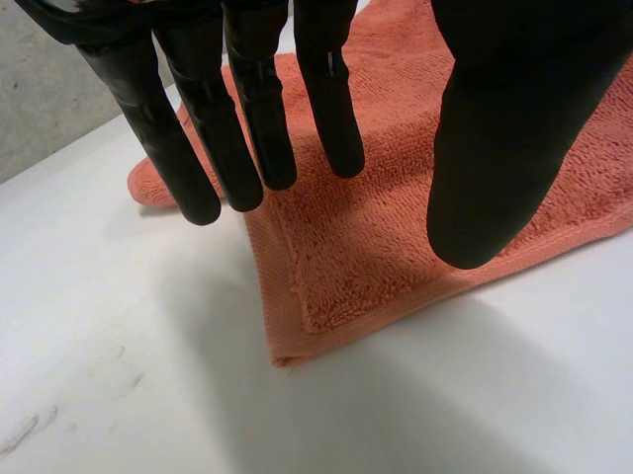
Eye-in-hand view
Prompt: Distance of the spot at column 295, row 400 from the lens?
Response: about 13.0 cm

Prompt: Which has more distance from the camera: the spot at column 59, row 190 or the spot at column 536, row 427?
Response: the spot at column 59, row 190

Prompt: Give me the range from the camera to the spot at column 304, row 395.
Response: about 13.0 cm

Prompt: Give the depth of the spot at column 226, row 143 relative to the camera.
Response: about 12.3 cm

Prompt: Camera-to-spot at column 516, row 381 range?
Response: about 11.6 cm

